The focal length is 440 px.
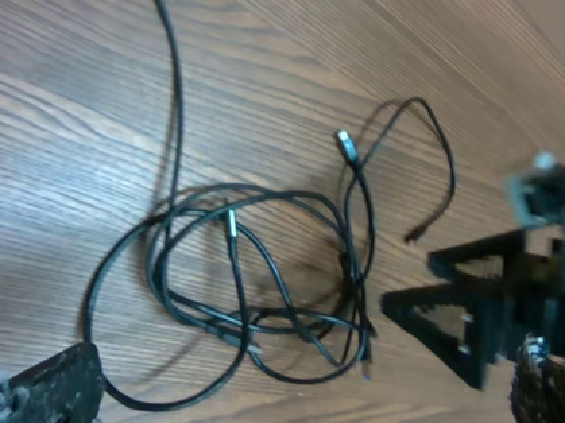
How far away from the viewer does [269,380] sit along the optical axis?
1.168ft

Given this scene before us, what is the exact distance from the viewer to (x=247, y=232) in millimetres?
340

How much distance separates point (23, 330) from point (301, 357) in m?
0.208

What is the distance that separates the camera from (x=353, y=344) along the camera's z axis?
410 millimetres

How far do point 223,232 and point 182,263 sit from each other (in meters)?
0.038

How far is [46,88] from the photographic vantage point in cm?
26.8

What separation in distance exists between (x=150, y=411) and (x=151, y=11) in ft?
0.888

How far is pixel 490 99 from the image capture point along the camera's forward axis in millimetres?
538

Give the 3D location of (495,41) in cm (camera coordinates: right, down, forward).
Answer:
(27.5, -22.0, 54.5)

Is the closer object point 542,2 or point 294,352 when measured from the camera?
point 294,352

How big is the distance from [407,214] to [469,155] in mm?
135

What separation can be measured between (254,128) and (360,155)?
0.382 ft

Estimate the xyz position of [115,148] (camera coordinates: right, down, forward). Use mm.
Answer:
(-107, -40, 290)

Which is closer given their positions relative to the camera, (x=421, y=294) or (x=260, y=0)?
(x=421, y=294)

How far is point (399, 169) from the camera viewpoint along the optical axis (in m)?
0.443

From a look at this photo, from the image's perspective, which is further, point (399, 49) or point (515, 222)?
point (515, 222)

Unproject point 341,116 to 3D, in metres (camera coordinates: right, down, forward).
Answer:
(0.055, -0.087, 0.398)

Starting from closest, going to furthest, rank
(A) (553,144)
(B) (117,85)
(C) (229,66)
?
(B) (117,85), (C) (229,66), (A) (553,144)

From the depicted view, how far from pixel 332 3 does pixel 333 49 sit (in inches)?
1.61

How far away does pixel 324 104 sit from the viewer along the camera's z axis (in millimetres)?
386

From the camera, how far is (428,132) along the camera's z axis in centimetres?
46.8

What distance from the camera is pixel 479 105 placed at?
52.4 cm

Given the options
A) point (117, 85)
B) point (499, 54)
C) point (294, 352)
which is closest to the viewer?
point (117, 85)
